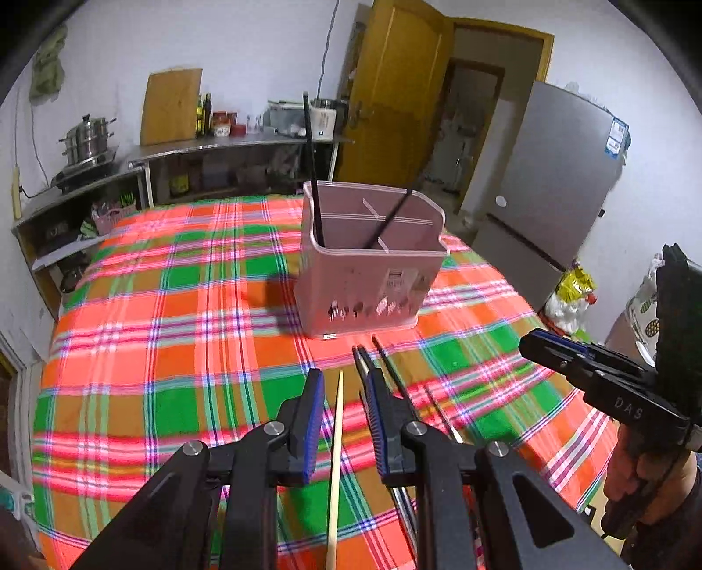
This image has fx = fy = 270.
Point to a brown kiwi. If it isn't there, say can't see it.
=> can't see it
Does the photo show a plaid cloth? Reply YES or NO.
=> YES
